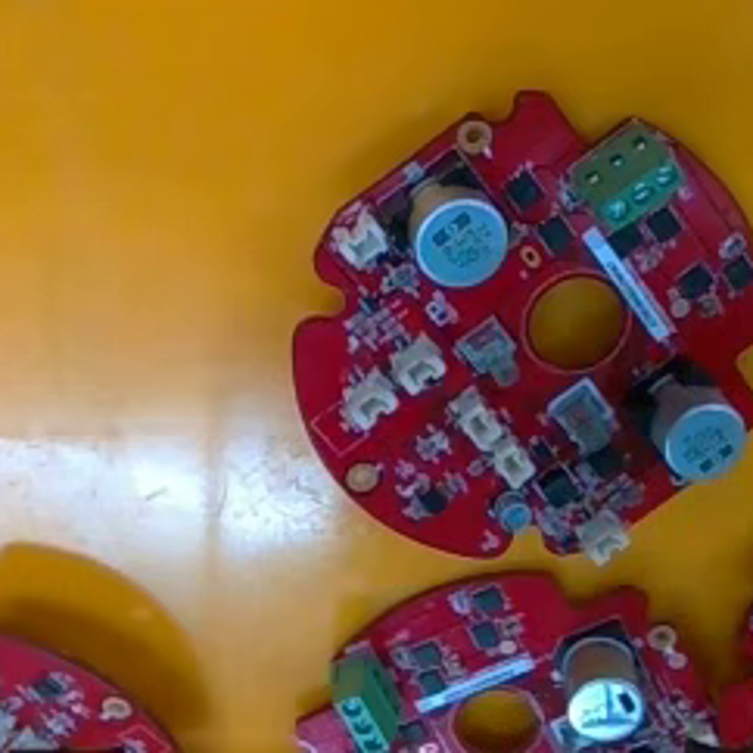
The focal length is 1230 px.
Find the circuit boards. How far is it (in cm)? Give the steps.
Location: (530, 325)
Endpoints: (344, 486), (725, 190)
Span in pixels = √((725 − 344)² + (486 − 190)²) = 482 px
True span ≈ 9.0 cm
Distance = focal length × true span ÷ span in pixels = 1230 × 9.0 ÷ 482 = 23.0 cm
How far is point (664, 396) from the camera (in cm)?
22.8
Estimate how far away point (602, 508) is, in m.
0.240
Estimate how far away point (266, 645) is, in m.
0.267
